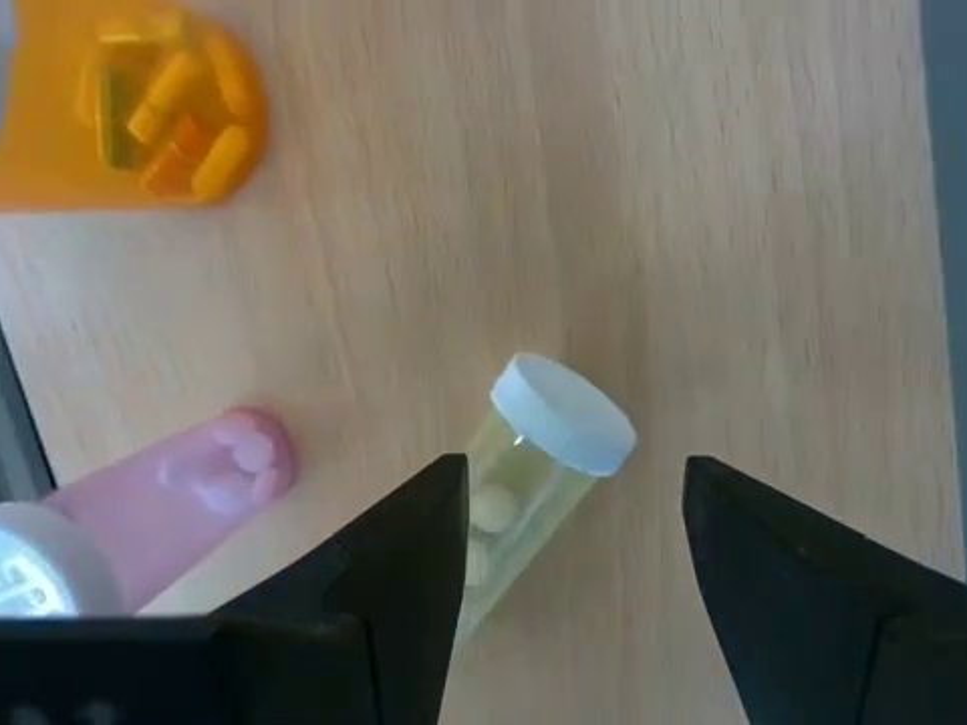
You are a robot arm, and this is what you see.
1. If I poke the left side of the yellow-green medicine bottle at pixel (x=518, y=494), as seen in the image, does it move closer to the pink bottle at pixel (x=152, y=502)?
no
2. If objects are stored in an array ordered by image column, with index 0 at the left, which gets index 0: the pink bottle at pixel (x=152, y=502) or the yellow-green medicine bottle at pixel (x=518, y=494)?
the pink bottle
